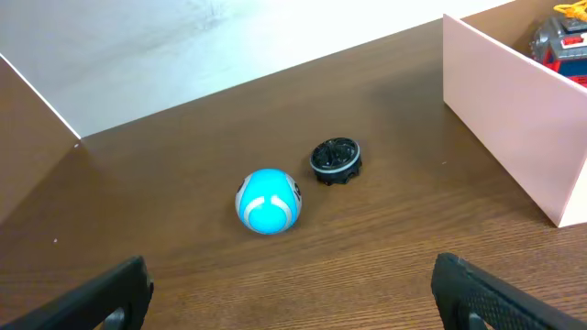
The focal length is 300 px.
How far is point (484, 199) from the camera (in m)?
0.240
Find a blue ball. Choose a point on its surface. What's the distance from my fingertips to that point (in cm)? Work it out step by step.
Where the fingertips would meet: at (291, 270), depth ≈ 9.5 cm
Blue ball: at (268, 202), depth ≈ 25.0 cm
Ahead = object depth - fingertip depth = 25.0 - 9.5 = 15.5 cm
Right of the fingertips ≈ -2.1 cm
Down from the fingertips ≈ -0.3 cm
Straight-line distance = √(ahead² + right² + down²) = √(15.5² + (-2.1)² + (-0.3)²) = 15.6 cm
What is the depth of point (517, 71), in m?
0.201
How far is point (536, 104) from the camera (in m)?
0.191
